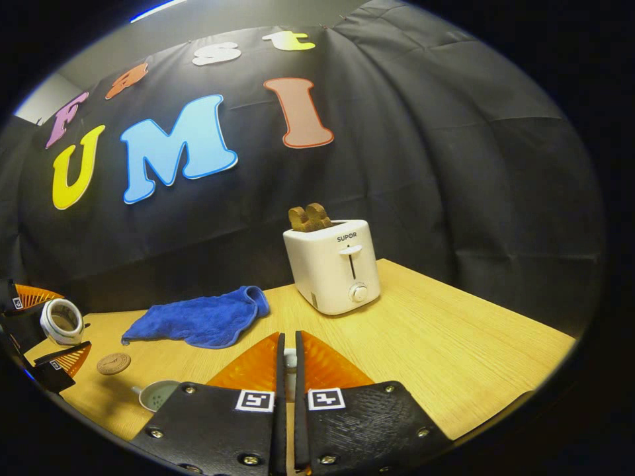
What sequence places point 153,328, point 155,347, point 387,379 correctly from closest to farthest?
point 387,379, point 155,347, point 153,328

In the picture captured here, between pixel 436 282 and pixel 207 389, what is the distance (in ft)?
1.43

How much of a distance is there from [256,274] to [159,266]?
0.988 feet

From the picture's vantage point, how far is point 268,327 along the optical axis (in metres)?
0.35

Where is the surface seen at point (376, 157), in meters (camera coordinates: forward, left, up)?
(0.631, -0.203, 0.296)

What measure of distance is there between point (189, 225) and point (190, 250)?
83 mm

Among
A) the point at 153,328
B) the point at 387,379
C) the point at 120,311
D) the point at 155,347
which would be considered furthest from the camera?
the point at 120,311

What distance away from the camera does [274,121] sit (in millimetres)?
556

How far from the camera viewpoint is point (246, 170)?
54.2 centimetres

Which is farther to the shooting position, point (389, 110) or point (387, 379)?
point (389, 110)

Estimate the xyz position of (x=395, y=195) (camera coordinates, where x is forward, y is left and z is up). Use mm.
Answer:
(623, -248, 151)

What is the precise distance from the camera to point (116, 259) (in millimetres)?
427

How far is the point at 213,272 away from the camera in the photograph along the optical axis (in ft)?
1.77

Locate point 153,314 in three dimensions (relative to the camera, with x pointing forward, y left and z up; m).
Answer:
(0.410, 0.436, -0.239)

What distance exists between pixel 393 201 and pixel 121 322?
0.95 meters

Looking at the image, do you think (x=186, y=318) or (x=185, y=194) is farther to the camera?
(x=185, y=194)

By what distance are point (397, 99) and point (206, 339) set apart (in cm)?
86.3

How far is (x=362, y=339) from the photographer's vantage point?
267 millimetres

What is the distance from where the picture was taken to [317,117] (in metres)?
0.60

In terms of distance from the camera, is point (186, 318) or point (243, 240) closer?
point (186, 318)

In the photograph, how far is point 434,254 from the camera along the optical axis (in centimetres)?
55.3

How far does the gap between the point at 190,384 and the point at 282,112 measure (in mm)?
734

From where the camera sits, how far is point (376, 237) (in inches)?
26.59
